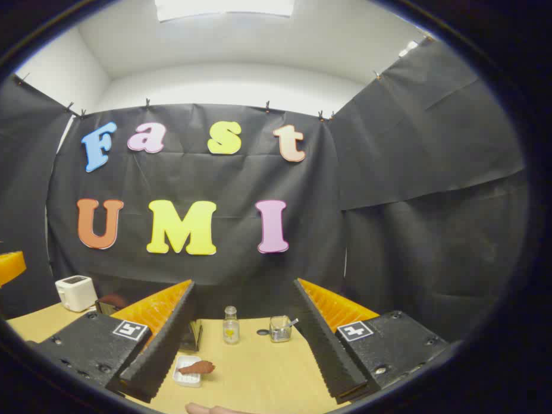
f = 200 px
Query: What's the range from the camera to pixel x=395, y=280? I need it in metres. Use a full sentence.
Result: From the viewpoint of this photo, pixel x=395, y=280 is 0.644 m away.
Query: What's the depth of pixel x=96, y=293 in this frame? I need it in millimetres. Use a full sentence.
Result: Pixel x=96, y=293 is at a depth of 560 mm.
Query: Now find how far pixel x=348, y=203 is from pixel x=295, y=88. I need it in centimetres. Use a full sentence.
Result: The actual distance between pixel x=295, y=88 and pixel x=348, y=203 is close to 129.4 cm.
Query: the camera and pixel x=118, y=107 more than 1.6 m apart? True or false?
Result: false
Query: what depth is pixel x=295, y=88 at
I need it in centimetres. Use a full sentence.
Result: In this image, the depth of pixel x=295, y=88 is roughly 144.3 cm.
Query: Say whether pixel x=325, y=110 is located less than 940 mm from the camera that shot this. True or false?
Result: false
